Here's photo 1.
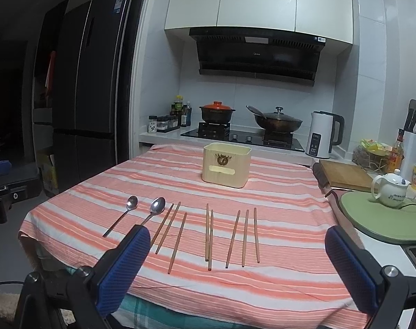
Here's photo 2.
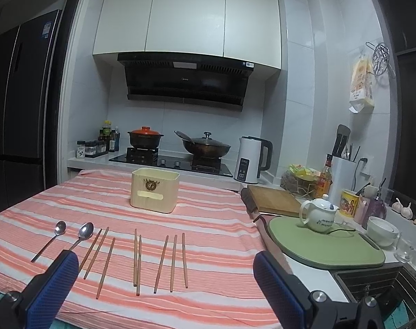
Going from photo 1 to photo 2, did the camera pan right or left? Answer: right
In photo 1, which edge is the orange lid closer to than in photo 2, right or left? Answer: right
